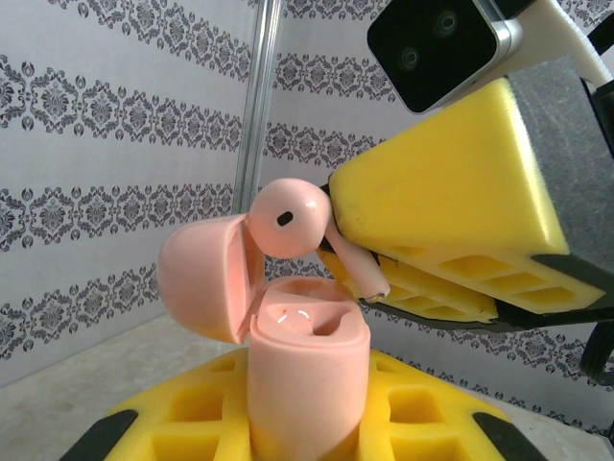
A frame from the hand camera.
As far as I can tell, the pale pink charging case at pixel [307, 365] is 5.9 cm from the camera.
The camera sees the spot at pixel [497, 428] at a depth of 6.1 cm.
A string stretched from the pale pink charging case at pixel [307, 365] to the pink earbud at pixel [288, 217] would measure 2.7 cm.
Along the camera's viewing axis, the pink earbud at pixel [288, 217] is 7.2 cm out.
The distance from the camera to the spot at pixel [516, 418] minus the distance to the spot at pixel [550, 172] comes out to 47.9 cm.
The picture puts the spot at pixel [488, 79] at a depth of 13.7 cm.
